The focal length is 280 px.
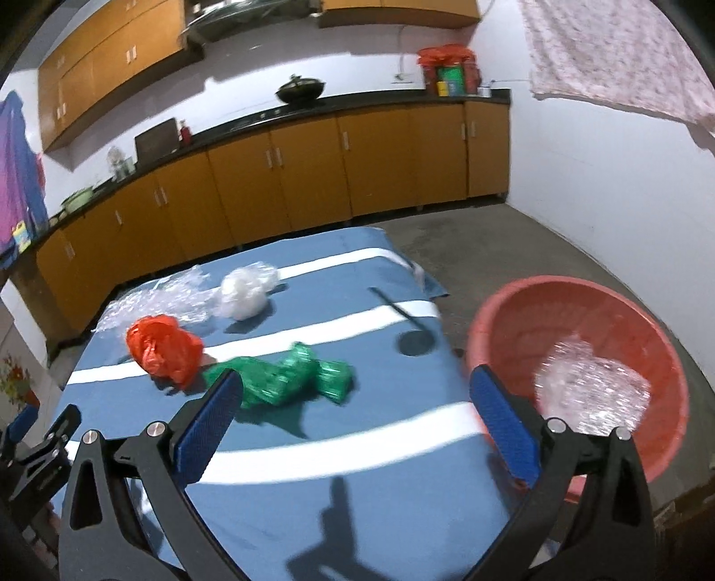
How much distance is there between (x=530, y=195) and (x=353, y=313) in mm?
1783

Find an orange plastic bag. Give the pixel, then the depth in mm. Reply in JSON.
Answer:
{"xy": [163, 349], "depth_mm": 210}

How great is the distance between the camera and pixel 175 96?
1340mm

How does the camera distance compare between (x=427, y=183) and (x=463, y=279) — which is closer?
(x=463, y=279)

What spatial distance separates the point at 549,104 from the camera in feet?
3.259

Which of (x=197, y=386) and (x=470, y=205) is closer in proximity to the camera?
(x=197, y=386)

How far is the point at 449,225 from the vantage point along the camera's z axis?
155.6cm

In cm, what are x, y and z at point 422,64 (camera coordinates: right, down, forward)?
(48.1, -166.7, 147.8)

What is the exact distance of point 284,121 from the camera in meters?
1.249

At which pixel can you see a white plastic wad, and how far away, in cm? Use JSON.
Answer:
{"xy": [246, 293], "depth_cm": 28.3}

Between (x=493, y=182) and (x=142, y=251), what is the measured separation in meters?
2.471

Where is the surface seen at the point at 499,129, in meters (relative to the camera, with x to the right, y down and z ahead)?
(0.937, -1.064, 1.422)

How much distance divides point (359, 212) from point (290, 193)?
0.436 meters

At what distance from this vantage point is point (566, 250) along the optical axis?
3.911 ft

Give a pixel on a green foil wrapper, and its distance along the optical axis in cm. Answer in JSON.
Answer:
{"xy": [286, 380], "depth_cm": 19.0}

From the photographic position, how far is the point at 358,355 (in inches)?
9.46

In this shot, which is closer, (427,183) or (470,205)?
(427,183)

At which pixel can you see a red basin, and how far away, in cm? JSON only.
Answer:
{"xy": [577, 322], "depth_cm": 28.9}

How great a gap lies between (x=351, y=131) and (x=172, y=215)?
1193mm

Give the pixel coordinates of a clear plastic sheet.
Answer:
(161,300)

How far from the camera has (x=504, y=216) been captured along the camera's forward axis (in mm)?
1593

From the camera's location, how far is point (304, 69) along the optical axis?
147.7 centimetres
